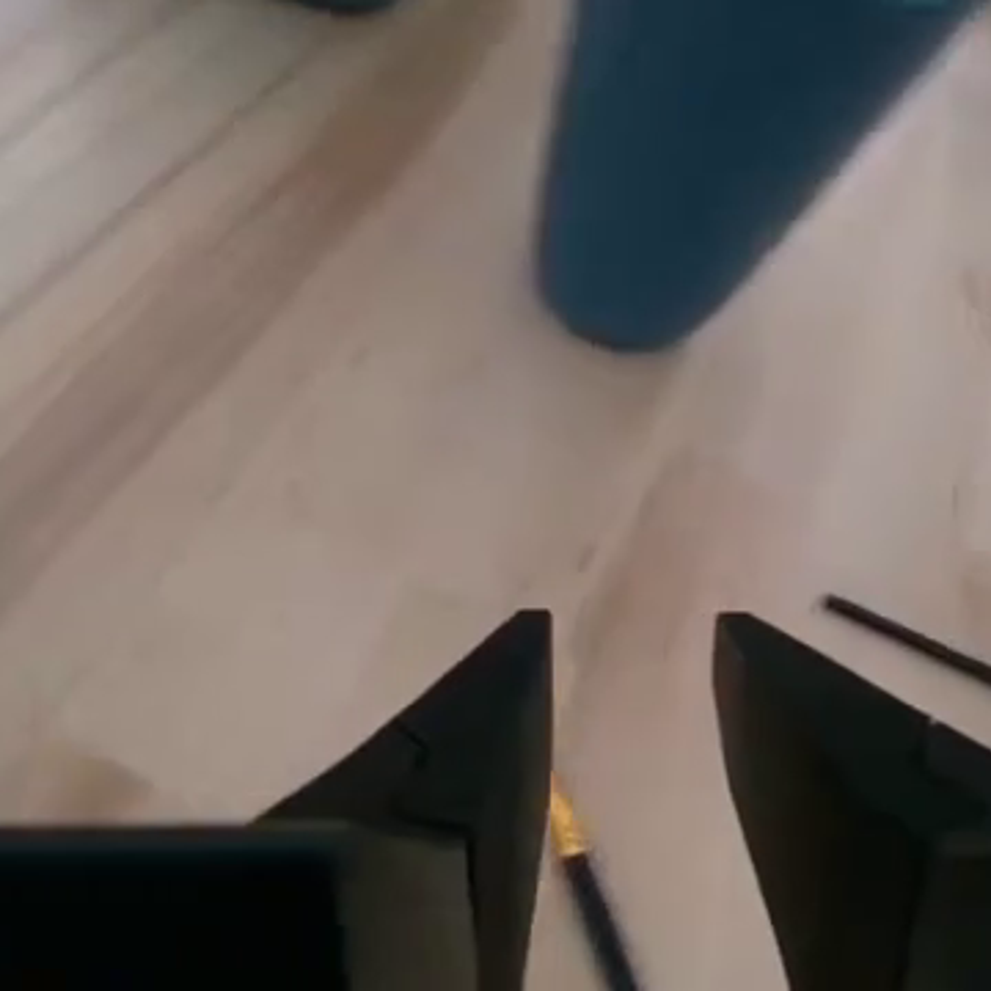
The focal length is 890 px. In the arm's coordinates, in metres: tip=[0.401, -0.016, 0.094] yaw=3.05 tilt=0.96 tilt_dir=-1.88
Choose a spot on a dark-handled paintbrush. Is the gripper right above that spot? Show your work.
Dark-handled paintbrush: at (587, 887)
Spot straight below the gripper: (473, 836)
Offset right in the image: about 0.025 m
Offset up in the image: about -0.009 m
Image right, in the arm's axes = (cos(yaw), sin(yaw)) = (cos(3.05), sin(3.05)) = (-0.996, 0.091)
Image up, in the arm's axes = (-sin(yaw), cos(yaw)) = (-0.091, -0.996)
Move = offset right * image right + offset up * image up = 0.025 * (-0.996, 0.091) + (-0.009) * (-0.091, -0.996) = (-0.024, 0.011) m
Target = tip + move = (0.401, -0.016) + (-0.024, 0.011) = (0.377, -0.005) m
Distance to move = sqrt((-0.024)^2 + 0.011^2) = 0.026 m
Lined up (within 0.02 m)? 0.026 >= 0.02, so no
